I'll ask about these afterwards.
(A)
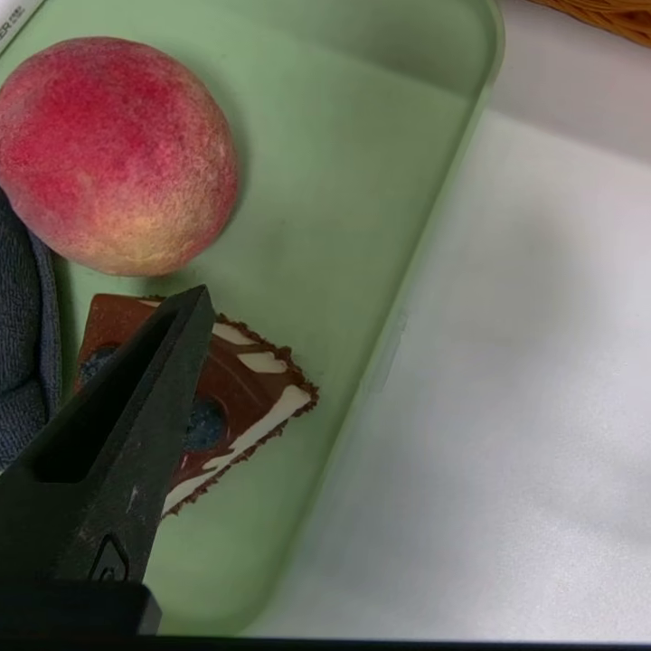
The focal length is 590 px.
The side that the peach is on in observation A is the left.
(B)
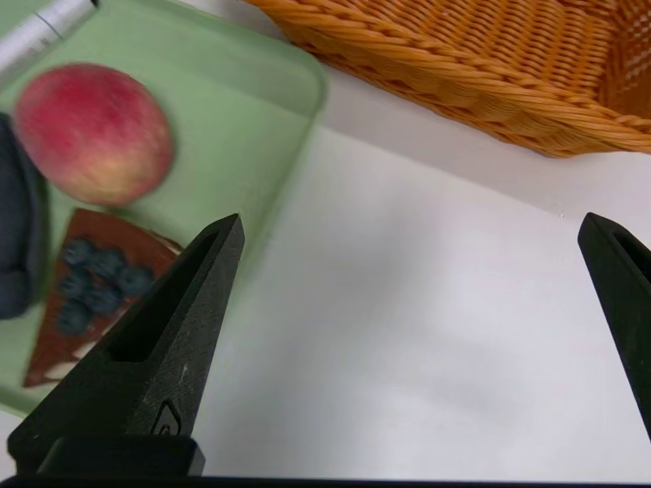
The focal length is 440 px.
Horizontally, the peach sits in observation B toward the left.
